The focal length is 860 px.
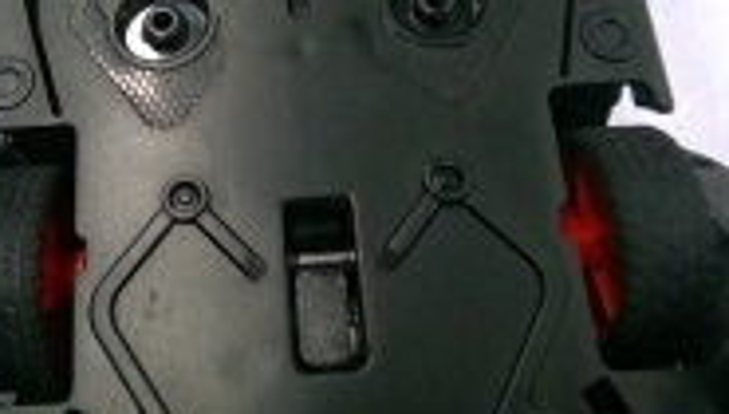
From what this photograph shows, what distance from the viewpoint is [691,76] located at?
12.6cm

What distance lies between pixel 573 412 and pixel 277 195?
2.7 centimetres

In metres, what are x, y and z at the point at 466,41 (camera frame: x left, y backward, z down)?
(-0.009, -0.077, -0.015)

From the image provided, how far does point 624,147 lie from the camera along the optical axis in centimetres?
7.7

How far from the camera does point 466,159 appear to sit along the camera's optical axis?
7.3 cm

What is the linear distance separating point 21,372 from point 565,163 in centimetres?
5.0

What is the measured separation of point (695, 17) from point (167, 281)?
0.094 metres

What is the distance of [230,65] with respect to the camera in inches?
2.90

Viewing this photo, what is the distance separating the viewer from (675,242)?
73 millimetres

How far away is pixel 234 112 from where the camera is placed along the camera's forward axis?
7.2cm

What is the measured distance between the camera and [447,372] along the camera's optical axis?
0.068 metres

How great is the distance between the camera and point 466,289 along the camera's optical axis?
2.77 inches

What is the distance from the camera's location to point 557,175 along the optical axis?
7.4 centimetres

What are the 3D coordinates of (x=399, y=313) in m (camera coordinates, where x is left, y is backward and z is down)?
(-0.002, -0.069, 0.008)

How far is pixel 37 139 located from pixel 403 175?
0.032 meters

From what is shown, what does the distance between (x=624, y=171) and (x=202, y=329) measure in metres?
0.037

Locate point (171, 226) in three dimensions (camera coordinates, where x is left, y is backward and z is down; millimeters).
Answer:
(16, -69, 2)
